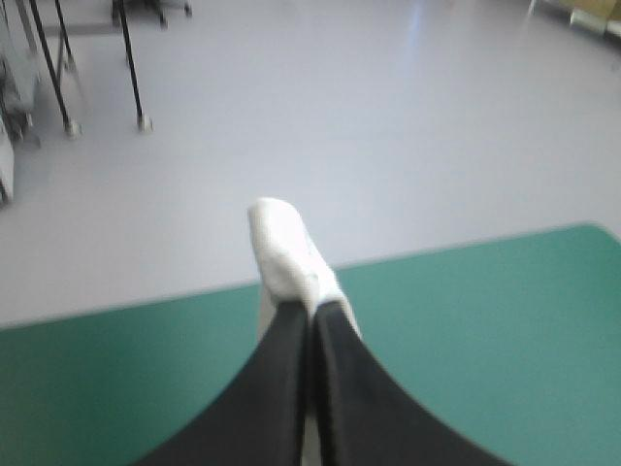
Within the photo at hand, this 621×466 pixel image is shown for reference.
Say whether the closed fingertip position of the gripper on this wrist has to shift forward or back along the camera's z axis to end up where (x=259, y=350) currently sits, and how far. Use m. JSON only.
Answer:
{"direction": "back", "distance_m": 0.029}

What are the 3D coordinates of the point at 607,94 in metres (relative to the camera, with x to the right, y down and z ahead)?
(1.944, -0.740, 3.130)

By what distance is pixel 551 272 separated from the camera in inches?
32.65

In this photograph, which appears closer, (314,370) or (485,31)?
(314,370)

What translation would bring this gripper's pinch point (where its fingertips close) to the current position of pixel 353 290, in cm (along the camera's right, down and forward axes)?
(7.4, 9.9, 64.7)

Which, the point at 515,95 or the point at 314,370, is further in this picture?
the point at 515,95

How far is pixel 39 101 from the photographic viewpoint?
264.5cm

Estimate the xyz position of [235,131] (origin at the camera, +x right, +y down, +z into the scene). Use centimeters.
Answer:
(-37.1, -40.5, 249.6)

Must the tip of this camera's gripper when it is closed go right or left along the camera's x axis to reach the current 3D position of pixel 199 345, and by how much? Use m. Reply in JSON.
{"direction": "left", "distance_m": 0.148}

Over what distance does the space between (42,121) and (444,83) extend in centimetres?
236.0

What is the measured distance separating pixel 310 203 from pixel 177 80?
4.587 feet

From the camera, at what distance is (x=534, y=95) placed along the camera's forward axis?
9.969ft

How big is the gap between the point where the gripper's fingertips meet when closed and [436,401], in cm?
57.7

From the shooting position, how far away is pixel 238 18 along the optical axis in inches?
150.67

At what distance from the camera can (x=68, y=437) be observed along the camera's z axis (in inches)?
21.77

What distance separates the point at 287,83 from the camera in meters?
2.969

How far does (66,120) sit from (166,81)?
0.704 m

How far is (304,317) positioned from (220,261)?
5.627 ft

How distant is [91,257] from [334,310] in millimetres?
1847

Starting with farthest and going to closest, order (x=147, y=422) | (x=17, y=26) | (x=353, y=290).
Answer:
(x=17, y=26) → (x=353, y=290) → (x=147, y=422)

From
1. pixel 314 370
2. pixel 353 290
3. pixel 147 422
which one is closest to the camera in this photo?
pixel 314 370

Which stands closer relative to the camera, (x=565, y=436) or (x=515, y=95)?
(x=565, y=436)

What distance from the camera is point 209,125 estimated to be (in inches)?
99.48

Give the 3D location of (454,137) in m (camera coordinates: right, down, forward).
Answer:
(0.788, -0.383, 2.563)

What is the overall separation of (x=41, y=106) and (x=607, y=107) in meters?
3.303

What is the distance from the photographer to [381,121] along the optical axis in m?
2.650

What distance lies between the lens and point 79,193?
6.729 feet
